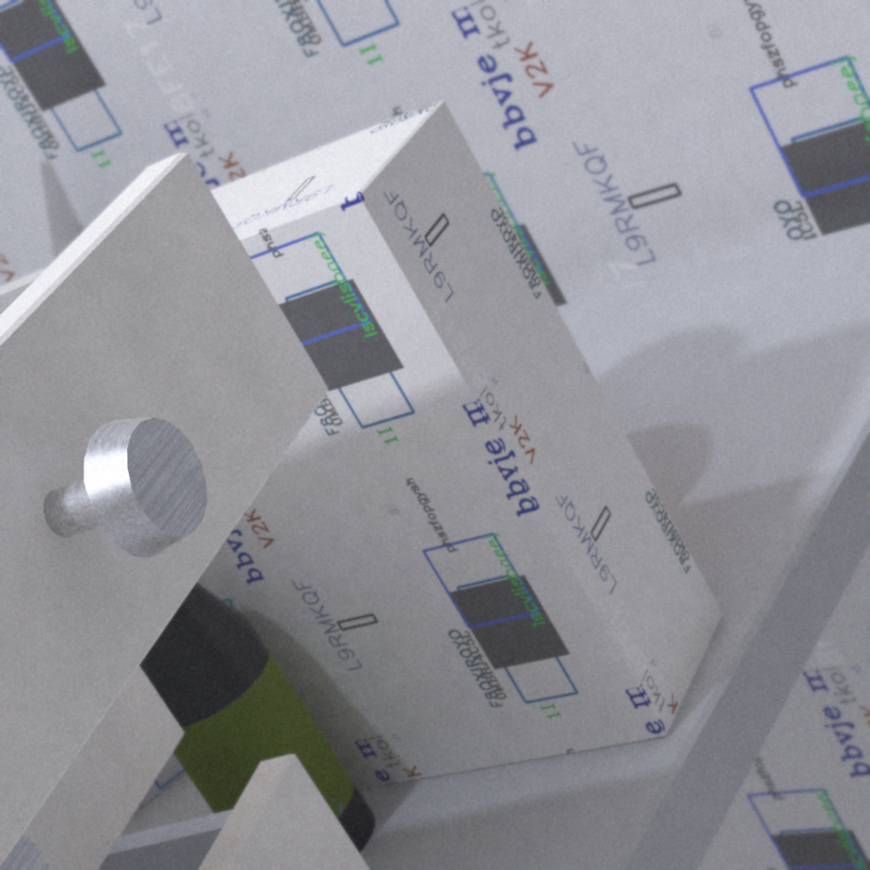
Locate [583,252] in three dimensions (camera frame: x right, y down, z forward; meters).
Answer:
(0.076, -0.093, 1.085)

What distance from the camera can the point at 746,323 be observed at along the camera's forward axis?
91.5 cm

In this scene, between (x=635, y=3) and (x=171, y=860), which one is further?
(x=635, y=3)

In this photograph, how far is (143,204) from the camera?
48.0 cm

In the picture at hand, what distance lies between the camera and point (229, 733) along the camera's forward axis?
2.195 ft

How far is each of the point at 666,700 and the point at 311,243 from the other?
0.606 ft

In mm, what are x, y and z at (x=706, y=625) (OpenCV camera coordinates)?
(89, 63, 698)

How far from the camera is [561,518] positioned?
641 mm

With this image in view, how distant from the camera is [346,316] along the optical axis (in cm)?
61.9

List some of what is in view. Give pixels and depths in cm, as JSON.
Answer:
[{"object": "box", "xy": [448, 482], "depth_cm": 63.9}]

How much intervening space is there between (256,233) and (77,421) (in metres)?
0.19

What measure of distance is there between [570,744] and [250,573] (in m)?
0.12

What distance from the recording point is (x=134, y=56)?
1.15m

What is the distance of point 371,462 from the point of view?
2.120 feet

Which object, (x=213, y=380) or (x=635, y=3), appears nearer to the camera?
(x=213, y=380)

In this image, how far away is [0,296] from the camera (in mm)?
527

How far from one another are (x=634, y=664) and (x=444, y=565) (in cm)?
6.6
